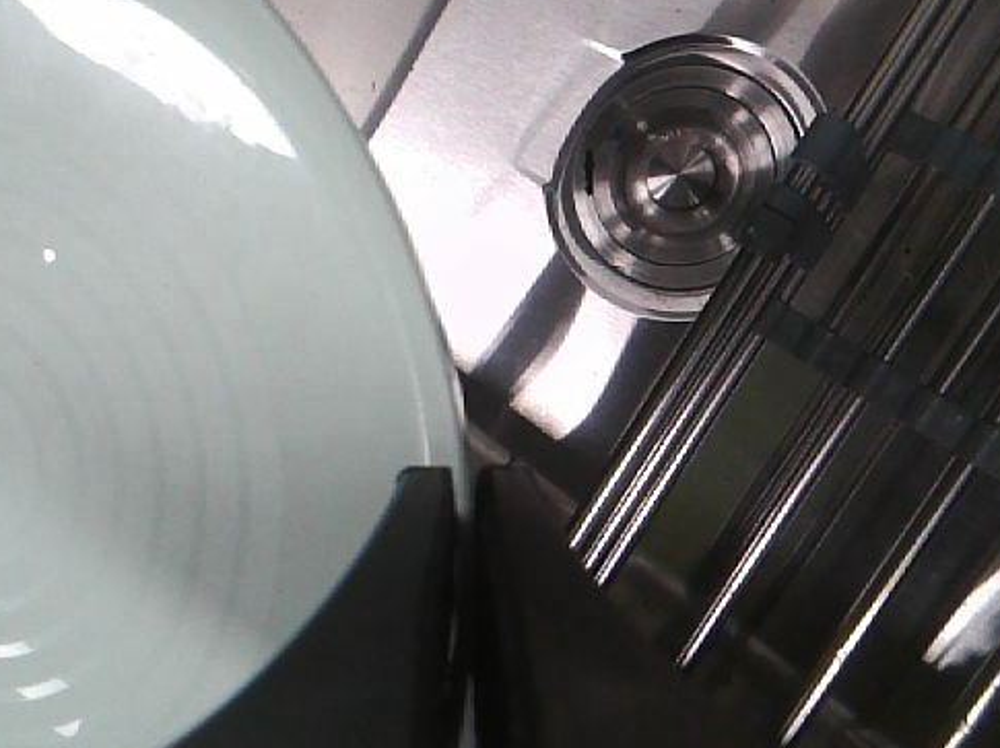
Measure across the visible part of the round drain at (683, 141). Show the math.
Actual span ≈ 13.6 cm
Endpoints: (594, 290), (743, 42)
Span in the image = √((743 - 594)² + (290 - 42)²) = 289 px
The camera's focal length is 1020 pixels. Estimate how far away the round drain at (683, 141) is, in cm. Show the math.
Depth = focal length · actual span / span in the image = 1020 · 13.6 / 289 = 48.0 cm
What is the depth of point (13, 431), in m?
0.154
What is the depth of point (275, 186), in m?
0.137
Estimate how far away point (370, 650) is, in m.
0.078
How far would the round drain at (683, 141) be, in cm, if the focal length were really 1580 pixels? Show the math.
Depth = focal length · actual span / span in the image = 1580 · 13.6 / 289 = 74.4 cm
